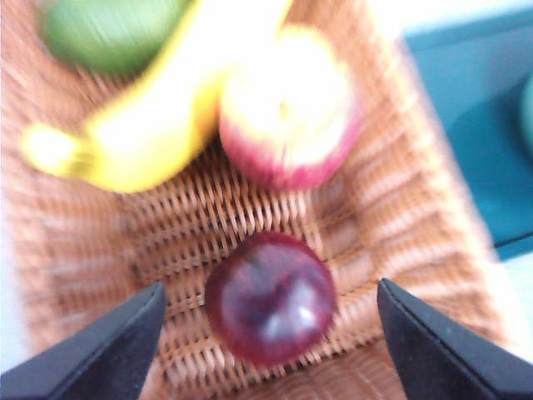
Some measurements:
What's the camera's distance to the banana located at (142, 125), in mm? 174
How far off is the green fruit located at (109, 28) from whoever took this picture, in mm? 193
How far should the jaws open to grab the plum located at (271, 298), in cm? 5.5
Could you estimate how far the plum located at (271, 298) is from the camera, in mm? 154
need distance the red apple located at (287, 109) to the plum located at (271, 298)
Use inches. 3.3
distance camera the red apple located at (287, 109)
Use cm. 17.0
